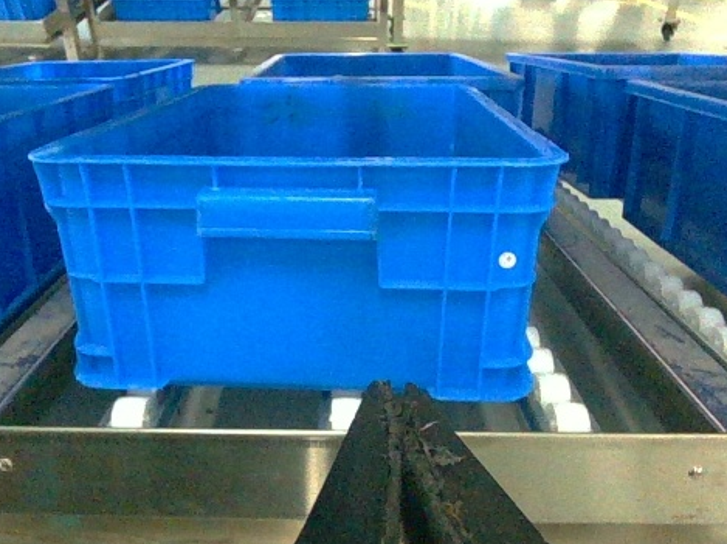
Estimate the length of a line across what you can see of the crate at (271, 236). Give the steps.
True size ≈ 29.0 cm
Endpoints: (59, 230), (537, 244)
Size in pixels = √((537 − 59)² + (244 − 230)²) = 478 px
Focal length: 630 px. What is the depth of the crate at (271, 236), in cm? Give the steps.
Distance from the camera = focal length × true size ÷ size in pixels = 630 × 29.0 ÷ 478 = 38.2 cm
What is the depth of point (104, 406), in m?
0.436
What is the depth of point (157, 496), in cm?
37.3
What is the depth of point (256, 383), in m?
0.418
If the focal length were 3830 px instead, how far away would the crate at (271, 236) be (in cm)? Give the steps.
Distance from the camera = focal length × true size ÷ size in pixels = 3830 × 29.0 ÷ 478 = 232.4 cm
